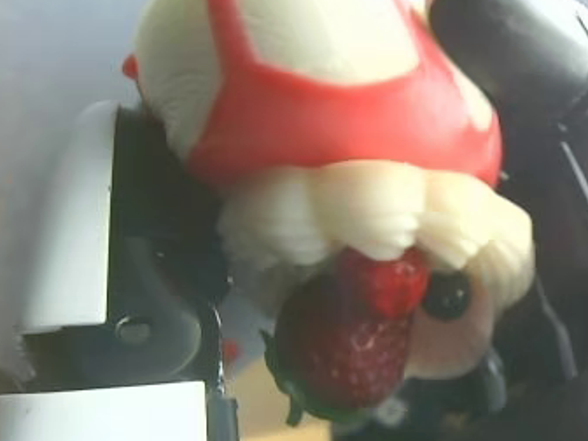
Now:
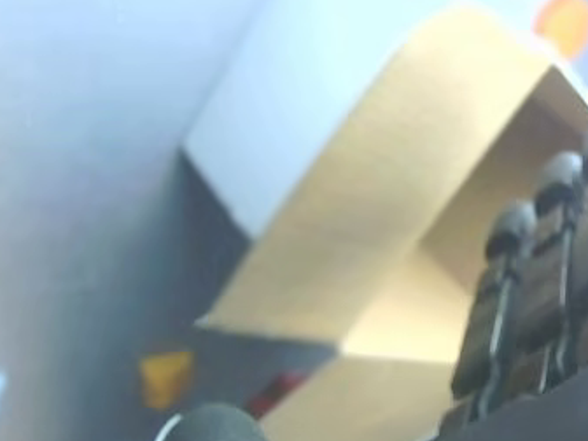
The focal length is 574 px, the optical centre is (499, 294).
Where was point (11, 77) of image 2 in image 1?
out of view
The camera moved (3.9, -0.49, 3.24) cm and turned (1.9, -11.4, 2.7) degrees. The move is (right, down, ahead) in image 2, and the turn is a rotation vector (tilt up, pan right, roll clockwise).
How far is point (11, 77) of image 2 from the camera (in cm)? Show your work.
In image 1: out of view, so can't triangulate
Depth by eye ≈ 24.2 cm
